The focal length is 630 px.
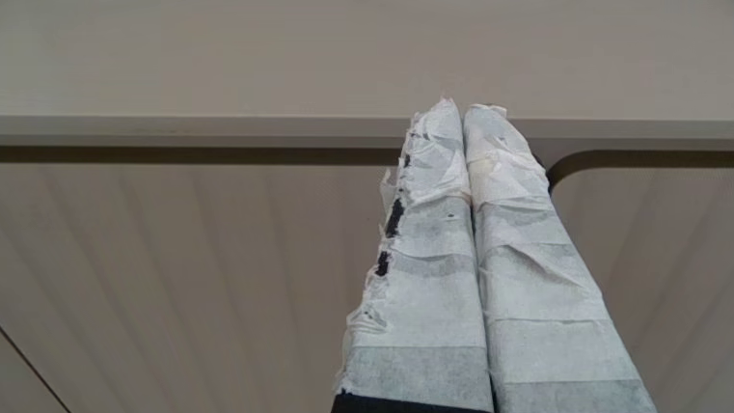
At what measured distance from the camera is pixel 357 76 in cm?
38.8

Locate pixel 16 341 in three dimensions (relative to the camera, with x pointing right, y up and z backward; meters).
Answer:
(-0.295, -0.113, -0.568)

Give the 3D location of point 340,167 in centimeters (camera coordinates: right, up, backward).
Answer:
(-1.5, 2.4, -38.6)

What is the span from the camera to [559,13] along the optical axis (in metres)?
0.430

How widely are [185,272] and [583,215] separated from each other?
0.285 meters

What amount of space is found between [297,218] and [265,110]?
8.6 cm

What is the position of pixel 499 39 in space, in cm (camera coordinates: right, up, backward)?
(8.8, 11.2, -41.1)

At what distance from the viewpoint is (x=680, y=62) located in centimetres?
39.1

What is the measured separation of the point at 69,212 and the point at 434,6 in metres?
0.283

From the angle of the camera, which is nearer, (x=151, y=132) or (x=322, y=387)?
(x=151, y=132)

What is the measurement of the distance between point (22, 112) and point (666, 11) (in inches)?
16.67

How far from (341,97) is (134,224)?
0.173 meters

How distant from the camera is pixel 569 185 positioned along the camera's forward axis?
0.392m

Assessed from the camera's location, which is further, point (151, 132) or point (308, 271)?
point (308, 271)

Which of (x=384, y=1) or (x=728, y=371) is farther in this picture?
(x=728, y=371)

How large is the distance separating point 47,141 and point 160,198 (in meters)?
0.073

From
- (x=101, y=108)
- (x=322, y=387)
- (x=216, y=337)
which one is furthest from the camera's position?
(x=322, y=387)

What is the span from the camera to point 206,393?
2.062ft

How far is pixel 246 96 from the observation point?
0.377 m

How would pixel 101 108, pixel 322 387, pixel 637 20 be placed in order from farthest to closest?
pixel 322 387, pixel 637 20, pixel 101 108

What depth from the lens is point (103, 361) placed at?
0.587m

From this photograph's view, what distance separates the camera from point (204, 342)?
55.4cm

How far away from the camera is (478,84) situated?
1.246ft
